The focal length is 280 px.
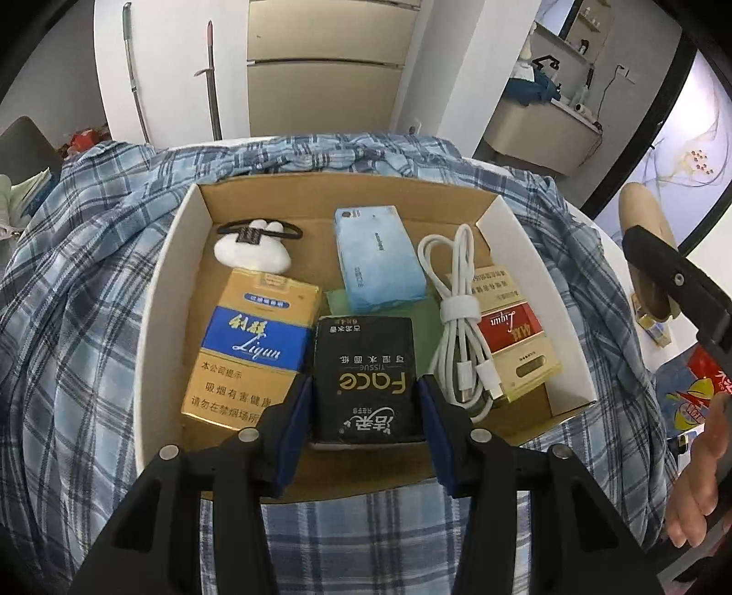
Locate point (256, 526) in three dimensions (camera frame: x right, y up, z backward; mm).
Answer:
(-24, -48, -45)

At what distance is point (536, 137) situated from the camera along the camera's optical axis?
3.426ft

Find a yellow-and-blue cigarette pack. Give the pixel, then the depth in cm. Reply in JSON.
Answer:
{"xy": [256, 348], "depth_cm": 12.8}

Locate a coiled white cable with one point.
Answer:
(458, 321)

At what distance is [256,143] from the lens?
0.811 ft

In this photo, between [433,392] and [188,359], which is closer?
[433,392]

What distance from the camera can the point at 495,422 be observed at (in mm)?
150

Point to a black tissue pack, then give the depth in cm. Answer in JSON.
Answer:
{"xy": [366, 375], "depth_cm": 12.1}

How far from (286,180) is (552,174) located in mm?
2214

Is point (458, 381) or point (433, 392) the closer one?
point (433, 392)

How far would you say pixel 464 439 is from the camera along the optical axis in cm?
7.6

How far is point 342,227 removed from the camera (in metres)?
0.17

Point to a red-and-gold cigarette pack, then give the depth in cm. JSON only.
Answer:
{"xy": [513, 330], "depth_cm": 15.9}

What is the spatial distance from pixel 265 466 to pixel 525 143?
5.249 feet

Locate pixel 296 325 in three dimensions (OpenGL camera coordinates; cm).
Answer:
(-3.6, -0.8, -14.0)

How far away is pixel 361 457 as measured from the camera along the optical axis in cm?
13.0

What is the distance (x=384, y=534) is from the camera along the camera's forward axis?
0.365 ft

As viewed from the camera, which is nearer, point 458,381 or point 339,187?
point 458,381

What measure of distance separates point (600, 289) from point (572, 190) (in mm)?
1978

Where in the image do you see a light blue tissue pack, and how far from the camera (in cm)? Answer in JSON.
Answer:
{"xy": [378, 256], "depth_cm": 16.1}

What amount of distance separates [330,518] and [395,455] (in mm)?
49

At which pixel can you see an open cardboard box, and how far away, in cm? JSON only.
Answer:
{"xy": [174, 256], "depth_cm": 13.0}

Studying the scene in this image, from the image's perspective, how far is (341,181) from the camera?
18.2 centimetres
